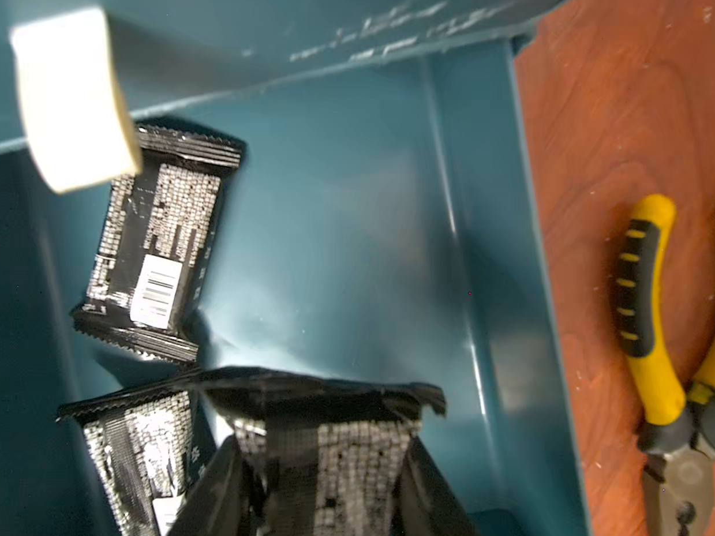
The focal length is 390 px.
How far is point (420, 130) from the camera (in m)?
0.17
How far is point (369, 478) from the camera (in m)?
0.07
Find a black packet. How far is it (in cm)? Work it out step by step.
Location: (136, 306)
Endpoints: (103, 225), (210, 250)
Apparent size = sqrt((210 - 103)**2 + (250 - 225)**2) = 110 px
Actual size ~ 4.4 cm
Distance from the camera = focal length * actual size / apparent size = 390 * 4.4 / 110 = 15.6 cm
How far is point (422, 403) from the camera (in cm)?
7.6
